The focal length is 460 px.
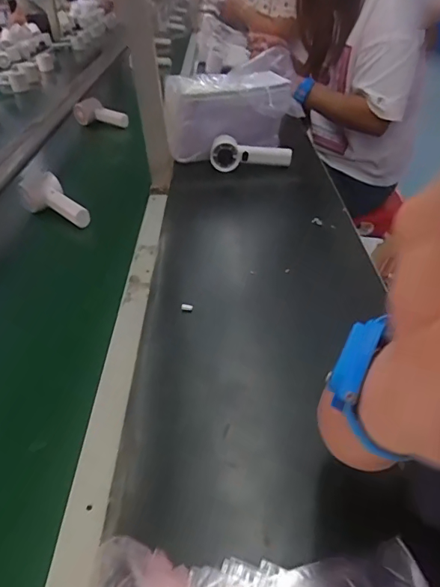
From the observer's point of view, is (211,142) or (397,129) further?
(397,129)

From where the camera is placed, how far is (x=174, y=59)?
164.6cm

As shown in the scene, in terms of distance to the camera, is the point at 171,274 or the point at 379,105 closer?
the point at 171,274

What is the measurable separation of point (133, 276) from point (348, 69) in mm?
727

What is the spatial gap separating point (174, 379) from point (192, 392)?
0.02 meters

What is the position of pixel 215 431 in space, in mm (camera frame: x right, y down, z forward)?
(-5, 130, 437)

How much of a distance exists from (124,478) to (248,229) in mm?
526

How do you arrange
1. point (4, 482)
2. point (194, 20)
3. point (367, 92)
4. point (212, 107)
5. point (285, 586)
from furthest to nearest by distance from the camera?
point (194, 20)
point (367, 92)
point (212, 107)
point (4, 482)
point (285, 586)

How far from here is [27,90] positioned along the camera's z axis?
1.47 m

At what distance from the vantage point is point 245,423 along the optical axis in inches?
17.67

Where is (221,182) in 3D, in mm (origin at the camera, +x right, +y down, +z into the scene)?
(4, -210, 878)

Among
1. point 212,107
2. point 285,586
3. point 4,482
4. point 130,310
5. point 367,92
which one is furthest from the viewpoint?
point 367,92

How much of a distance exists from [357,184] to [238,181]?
1.472ft

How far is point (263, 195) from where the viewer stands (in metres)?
0.87

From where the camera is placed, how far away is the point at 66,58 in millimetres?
1967

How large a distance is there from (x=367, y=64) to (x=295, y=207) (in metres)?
0.51

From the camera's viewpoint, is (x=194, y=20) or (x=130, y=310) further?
(x=194, y=20)

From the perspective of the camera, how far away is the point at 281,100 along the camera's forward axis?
858mm

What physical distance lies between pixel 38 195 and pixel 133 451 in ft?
1.71

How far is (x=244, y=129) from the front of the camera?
88.4 centimetres

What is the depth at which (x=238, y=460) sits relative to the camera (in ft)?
1.34

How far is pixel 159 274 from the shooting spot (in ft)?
2.02

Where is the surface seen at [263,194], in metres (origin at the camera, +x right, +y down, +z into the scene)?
(0.081, -0.186, 0.871)
